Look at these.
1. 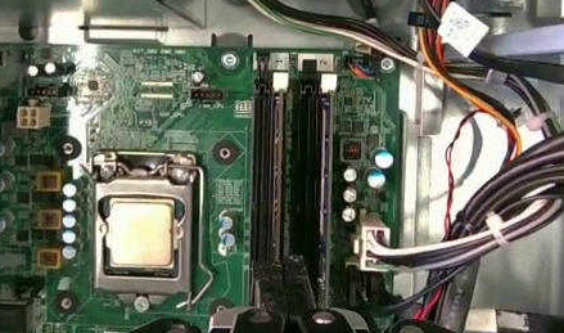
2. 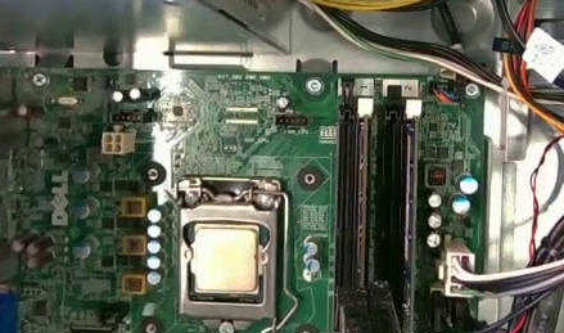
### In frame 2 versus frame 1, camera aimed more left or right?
Left

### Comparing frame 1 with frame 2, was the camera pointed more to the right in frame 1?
Yes

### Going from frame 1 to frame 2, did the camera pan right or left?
Left

